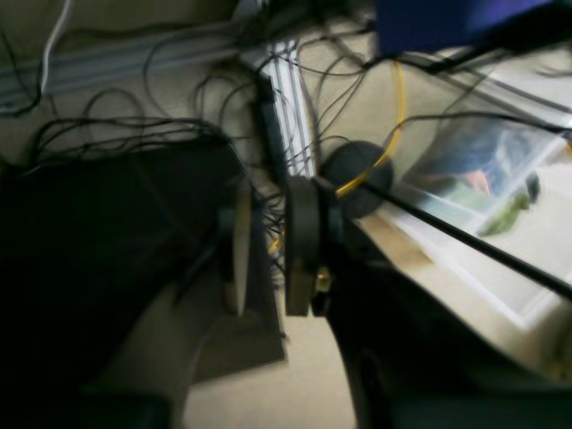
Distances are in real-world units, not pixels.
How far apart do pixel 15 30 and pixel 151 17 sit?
0.16m

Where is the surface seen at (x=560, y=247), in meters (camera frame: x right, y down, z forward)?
(0.587, 0.071, 0.705)

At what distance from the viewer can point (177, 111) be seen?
0.45 meters

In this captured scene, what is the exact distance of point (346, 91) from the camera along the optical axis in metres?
0.51

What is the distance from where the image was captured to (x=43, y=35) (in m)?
0.39

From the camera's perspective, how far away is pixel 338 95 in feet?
1.68

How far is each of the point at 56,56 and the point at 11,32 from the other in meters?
0.05

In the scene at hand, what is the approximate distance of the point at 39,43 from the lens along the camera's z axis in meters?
0.39

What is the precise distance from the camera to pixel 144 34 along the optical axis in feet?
1.35

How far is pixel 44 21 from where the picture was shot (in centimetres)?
38.1

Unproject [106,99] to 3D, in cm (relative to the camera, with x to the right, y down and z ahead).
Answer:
(-24.1, -15.5, 42.6)

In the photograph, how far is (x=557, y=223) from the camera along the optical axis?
2.245 ft

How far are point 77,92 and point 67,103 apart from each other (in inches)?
0.85

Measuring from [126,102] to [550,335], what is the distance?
1045 millimetres

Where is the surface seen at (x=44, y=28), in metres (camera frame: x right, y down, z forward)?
(-0.295, -0.227, 0.383)

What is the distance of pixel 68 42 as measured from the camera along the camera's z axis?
396 mm

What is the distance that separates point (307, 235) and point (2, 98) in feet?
1.67
